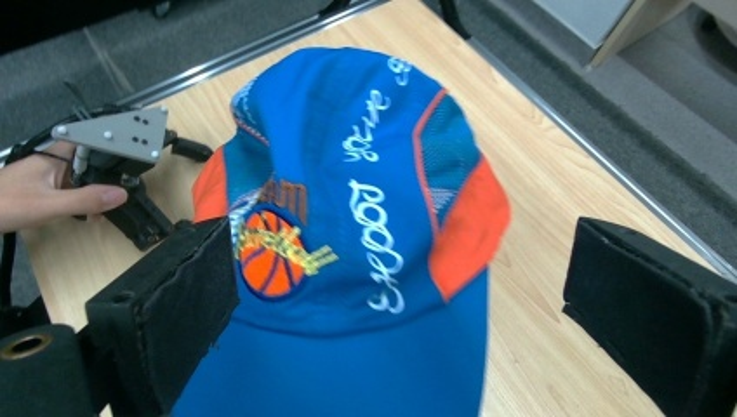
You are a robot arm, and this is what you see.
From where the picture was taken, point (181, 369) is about 7 cm away.
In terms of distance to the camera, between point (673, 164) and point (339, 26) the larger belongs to point (673, 164).
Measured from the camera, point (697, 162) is 124 cm away.
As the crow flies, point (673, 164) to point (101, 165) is 154 cm.
